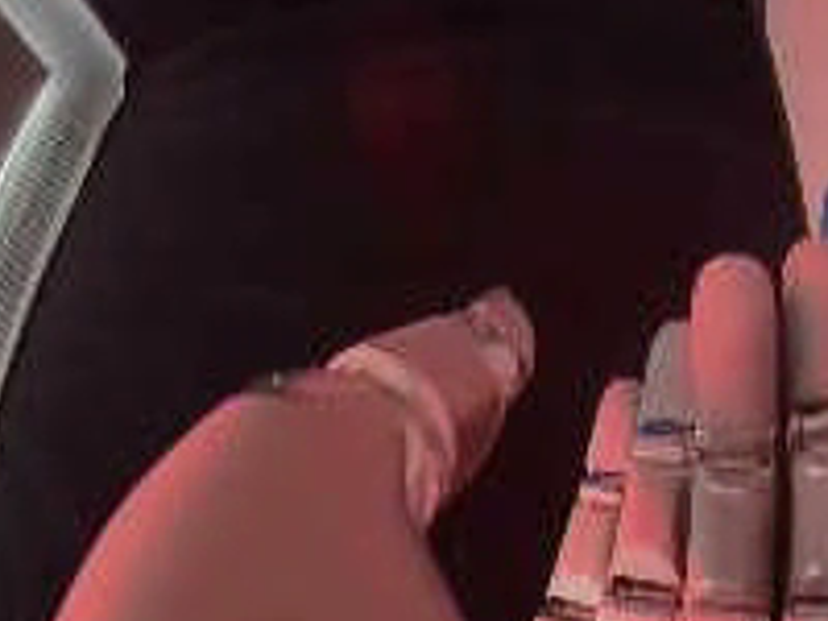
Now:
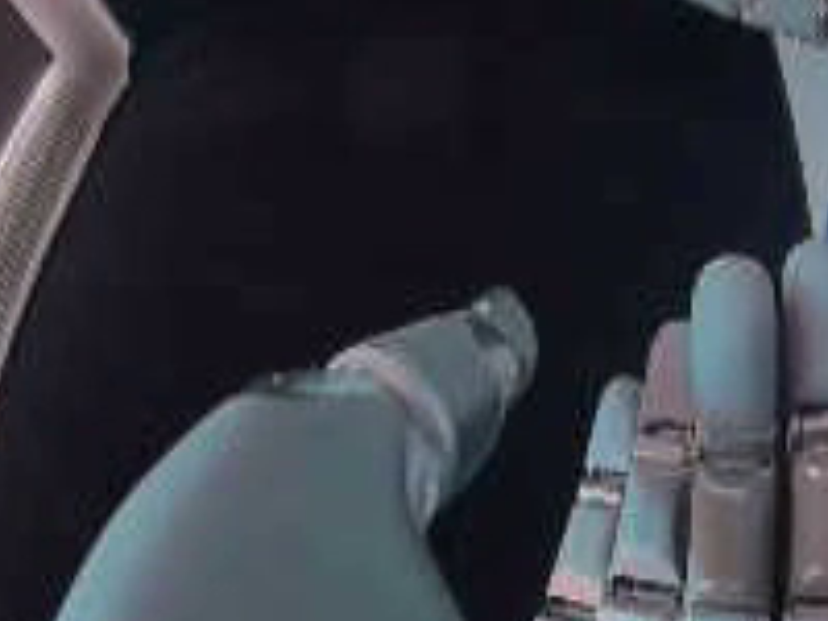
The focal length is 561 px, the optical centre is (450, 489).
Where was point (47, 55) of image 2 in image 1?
[43, 72]
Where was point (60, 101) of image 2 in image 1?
[55, 117]
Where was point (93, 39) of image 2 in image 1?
[88, 55]
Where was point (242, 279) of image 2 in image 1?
[240, 290]
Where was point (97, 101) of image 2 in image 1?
[94, 117]
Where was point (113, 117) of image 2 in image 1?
[111, 133]
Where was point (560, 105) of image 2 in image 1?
[556, 110]
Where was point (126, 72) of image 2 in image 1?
[122, 87]
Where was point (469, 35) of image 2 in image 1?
[465, 42]
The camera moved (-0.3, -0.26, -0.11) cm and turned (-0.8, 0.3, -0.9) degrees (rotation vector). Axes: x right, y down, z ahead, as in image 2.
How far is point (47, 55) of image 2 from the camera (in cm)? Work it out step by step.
Same point in image 1: (43, 72)
Lens distortion: too large to triangulate
Depth by eye: about 109.5 cm
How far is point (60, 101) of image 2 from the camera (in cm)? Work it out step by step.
Same point in image 1: (55, 117)
Lens distortion: too large to triangulate
Depth by eye: about 115.9 cm
